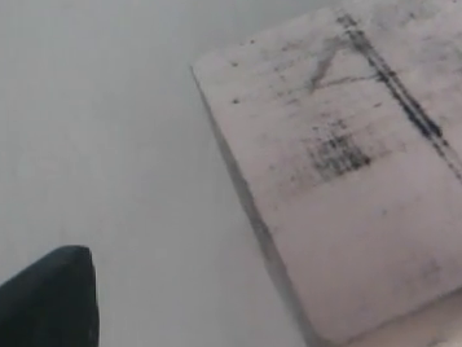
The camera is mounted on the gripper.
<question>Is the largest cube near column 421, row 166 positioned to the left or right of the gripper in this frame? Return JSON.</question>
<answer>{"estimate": "right"}</answer>
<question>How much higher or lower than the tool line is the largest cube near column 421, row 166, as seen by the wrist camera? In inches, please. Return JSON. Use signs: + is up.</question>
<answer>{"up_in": 0.8}</answer>
